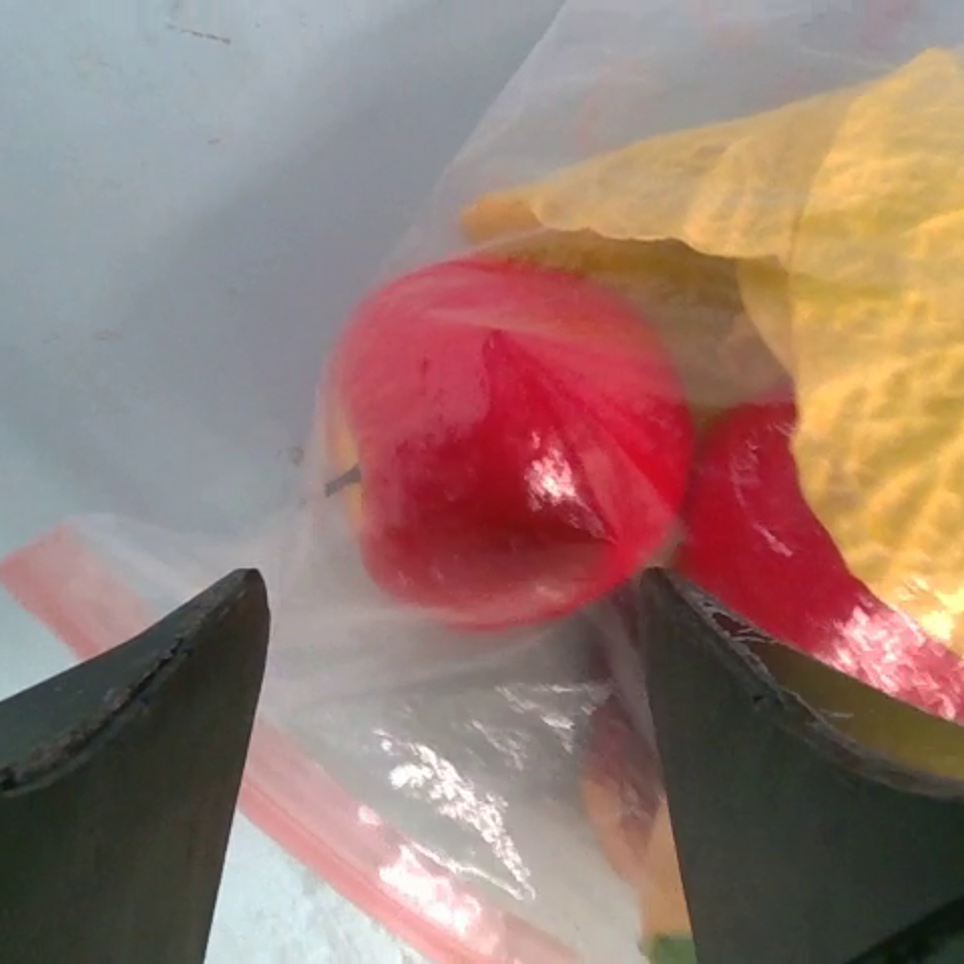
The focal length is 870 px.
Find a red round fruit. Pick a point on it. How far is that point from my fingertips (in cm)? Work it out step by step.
Where the fingertips would meet: at (451, 587), depth ≈ 14.9 cm
Red round fruit: at (505, 380), depth ≈ 14.7 cm
Forward = object depth − fingertip depth = 14.7 − 14.9 = -0.2 cm
Right of the fingertips ≈ 0.9 cm
Down from the fingertips ≈ -3.5 cm
Distance = √(forward² + right² + down²) = √((-0.2)² + 0.9² + (-3.5)²) = 3.6 cm
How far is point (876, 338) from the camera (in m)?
0.166
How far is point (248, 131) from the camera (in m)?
0.218
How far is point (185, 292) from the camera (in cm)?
21.2
